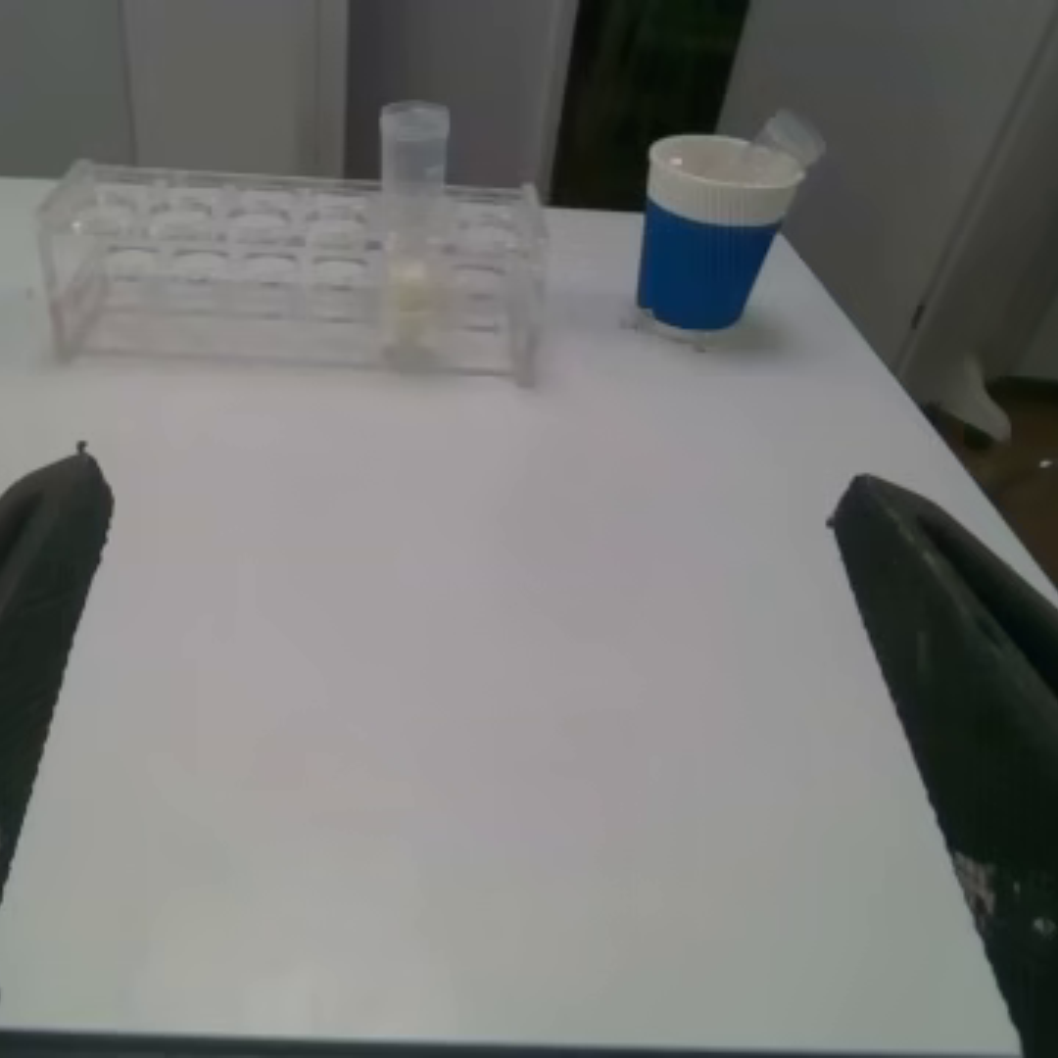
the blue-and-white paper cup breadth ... 6.4 cm
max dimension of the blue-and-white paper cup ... 10.1 cm
